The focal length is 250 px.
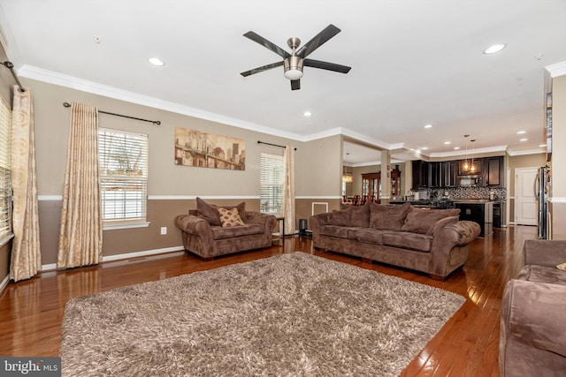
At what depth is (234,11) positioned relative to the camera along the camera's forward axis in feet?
7.22

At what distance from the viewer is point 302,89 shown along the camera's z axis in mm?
3830

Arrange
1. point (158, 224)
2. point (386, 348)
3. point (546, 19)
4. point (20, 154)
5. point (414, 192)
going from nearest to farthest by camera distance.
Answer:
point (386, 348) < point (546, 19) < point (20, 154) < point (158, 224) < point (414, 192)

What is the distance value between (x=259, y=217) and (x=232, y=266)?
146cm

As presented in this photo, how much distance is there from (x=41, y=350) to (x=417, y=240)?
377cm

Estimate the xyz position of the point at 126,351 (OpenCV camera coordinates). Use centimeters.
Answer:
(-100, 105, 160)

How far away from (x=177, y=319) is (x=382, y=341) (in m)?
1.58

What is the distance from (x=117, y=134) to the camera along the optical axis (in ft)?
12.9

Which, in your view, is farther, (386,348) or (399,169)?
(399,169)

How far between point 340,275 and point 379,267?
0.86 m

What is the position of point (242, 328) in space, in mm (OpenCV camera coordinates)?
(-304, 1064, 1894)

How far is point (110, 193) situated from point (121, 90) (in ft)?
5.29

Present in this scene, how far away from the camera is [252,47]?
2.71 m

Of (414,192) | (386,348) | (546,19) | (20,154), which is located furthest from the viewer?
(414,192)

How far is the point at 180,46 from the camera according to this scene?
2711 millimetres

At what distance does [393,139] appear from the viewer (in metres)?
7.05

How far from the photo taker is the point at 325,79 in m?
3.47

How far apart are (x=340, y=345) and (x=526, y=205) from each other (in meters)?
10.4

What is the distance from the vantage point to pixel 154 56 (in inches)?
115

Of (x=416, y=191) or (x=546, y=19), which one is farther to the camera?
(x=416, y=191)

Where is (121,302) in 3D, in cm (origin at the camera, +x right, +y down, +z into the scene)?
(-150, 106, 233)

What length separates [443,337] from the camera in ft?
6.06

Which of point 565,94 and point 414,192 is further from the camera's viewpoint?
point 414,192
